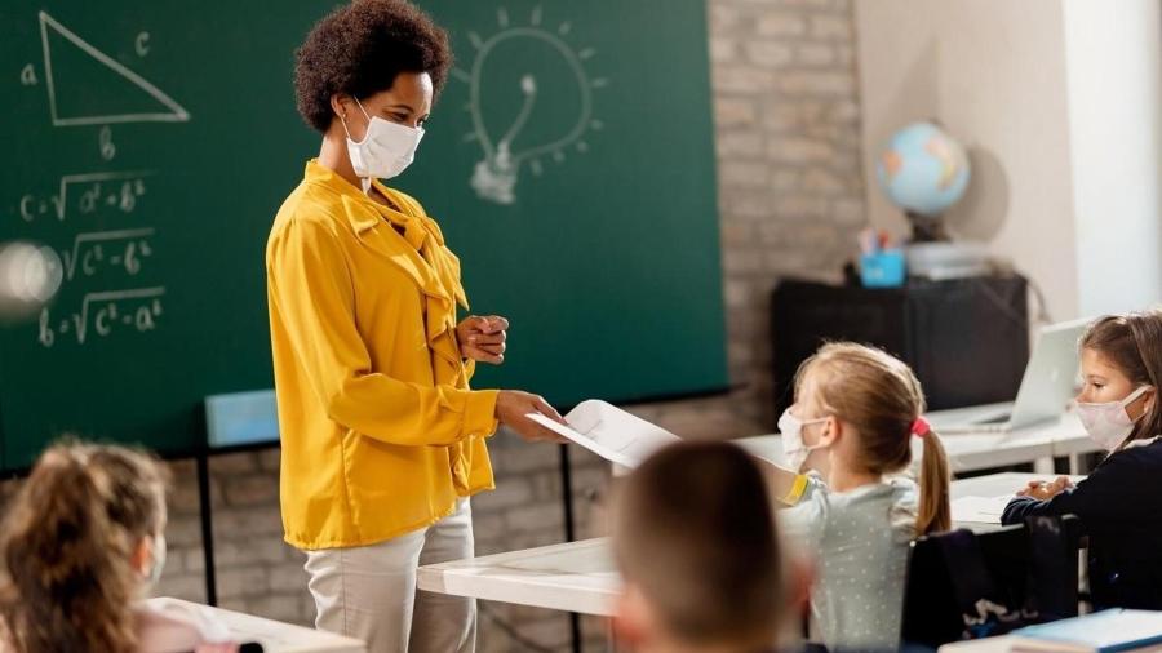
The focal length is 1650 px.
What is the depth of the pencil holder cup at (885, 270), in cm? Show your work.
Opposite edges: (858, 267), (906, 267)
True size ~ 16.2 cm
Size in pixels = 906 - 858 = 48 px
Distance = focal length * true size / size in pixels = 1650 * 16.2 / 48 = 556.9 cm
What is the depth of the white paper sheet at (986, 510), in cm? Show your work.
Opposite edges: (952, 502), (1011, 499)
True size ~ 12.5 cm
Size in pixels = sqrt((1011 - 952)**2 + (502 - 499)**2) = 59 px
Distance = focal length * true size / size in pixels = 1650 * 12.5 / 59 = 349.6 cm
